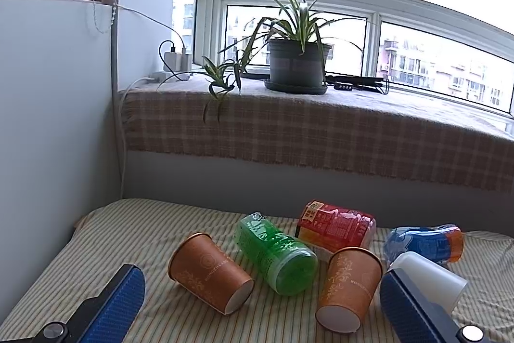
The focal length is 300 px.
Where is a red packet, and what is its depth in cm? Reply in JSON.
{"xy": [336, 227], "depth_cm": 36.6}
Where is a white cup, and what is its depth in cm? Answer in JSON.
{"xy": [432, 282], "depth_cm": 27.5}
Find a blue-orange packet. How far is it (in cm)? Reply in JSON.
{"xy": [425, 241], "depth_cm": 36.0}
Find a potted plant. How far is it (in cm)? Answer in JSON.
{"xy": [297, 63], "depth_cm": 58.6}
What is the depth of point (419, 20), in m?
1.001
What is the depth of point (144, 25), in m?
0.593
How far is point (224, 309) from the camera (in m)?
0.292
